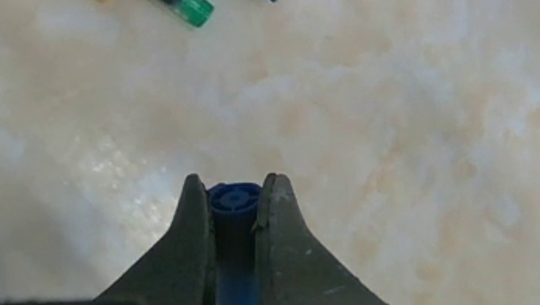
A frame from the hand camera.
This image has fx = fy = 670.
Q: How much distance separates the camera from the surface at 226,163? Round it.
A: Its depth is about 23 cm.
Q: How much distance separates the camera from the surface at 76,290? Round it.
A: Its depth is about 20 cm.
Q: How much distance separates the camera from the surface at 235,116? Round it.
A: Its depth is about 23 cm.
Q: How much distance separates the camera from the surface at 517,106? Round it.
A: Its depth is about 30 cm.
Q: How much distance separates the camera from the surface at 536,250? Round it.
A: Its depth is about 29 cm.
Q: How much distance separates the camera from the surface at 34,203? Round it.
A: Its depth is about 20 cm.
